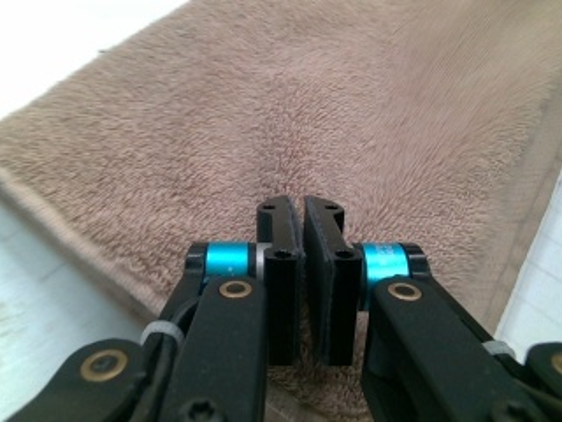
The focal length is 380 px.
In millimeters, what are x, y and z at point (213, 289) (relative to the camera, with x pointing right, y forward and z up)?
(-13, 71, -15)

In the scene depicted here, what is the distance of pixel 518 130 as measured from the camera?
0.631 feet

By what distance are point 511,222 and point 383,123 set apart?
0.071 m

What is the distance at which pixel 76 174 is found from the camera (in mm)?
133

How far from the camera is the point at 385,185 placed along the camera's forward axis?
166 mm

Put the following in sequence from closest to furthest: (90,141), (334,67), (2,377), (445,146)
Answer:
(2,377) < (90,141) < (445,146) < (334,67)

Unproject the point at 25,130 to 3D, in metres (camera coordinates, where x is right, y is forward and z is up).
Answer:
(-0.098, 0.140, 0.031)

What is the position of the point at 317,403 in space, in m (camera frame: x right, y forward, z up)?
(0.009, 0.095, -0.048)

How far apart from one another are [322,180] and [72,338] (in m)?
0.110

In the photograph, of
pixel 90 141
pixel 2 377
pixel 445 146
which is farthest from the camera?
pixel 445 146

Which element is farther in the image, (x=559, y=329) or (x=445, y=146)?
(x=445, y=146)

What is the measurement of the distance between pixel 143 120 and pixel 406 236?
118 mm

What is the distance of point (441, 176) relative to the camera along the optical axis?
0.563 ft

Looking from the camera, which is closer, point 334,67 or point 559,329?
point 559,329

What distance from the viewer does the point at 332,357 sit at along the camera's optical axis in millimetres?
85

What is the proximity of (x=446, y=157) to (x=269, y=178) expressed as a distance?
8.4 centimetres

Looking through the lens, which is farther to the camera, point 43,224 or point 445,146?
point 445,146

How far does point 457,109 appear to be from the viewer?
199mm

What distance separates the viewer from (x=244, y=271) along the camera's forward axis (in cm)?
8.4

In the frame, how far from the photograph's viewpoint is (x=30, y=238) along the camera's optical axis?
0.139 m

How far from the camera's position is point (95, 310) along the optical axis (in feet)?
0.412

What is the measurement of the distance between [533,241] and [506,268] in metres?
0.025
